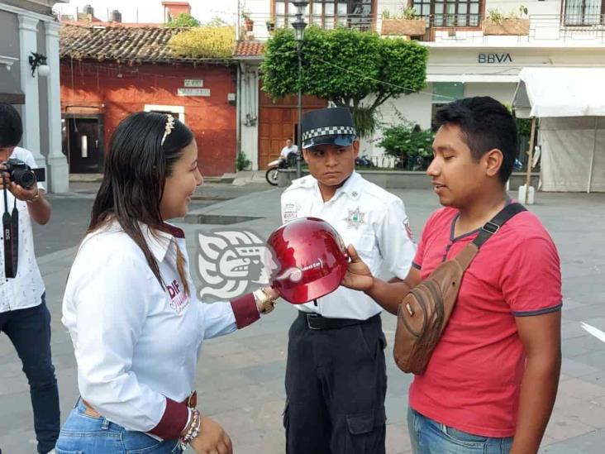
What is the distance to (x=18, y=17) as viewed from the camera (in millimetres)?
14266

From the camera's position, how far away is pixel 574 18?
21.7 metres

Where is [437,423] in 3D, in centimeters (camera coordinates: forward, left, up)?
(180, -40, -58)

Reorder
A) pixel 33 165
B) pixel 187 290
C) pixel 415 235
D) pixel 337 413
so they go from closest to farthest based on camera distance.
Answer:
pixel 187 290 < pixel 337 413 < pixel 33 165 < pixel 415 235

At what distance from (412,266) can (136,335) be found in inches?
41.0

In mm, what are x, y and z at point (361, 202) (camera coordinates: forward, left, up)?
(2627, -253, 106)

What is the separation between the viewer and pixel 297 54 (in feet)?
53.0

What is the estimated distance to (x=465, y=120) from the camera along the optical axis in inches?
69.1

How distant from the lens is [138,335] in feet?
5.02

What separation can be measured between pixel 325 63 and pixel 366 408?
15905 mm

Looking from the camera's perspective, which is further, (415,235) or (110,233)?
(415,235)

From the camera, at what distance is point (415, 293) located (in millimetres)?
1758

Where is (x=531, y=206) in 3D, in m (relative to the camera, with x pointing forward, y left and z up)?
(13.36, -4.99, 0.45)

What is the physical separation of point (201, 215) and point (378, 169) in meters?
7.25

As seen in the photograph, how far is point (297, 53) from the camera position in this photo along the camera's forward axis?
16.8 metres

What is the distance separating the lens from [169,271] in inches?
66.4

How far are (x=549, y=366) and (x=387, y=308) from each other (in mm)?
645

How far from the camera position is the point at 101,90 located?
2203 cm

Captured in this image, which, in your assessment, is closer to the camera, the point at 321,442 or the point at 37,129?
the point at 321,442

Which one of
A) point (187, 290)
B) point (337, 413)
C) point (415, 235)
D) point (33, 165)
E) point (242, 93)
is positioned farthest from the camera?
point (242, 93)

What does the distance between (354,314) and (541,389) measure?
99cm

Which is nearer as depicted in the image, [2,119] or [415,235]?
[2,119]

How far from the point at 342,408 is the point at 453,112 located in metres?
1.27
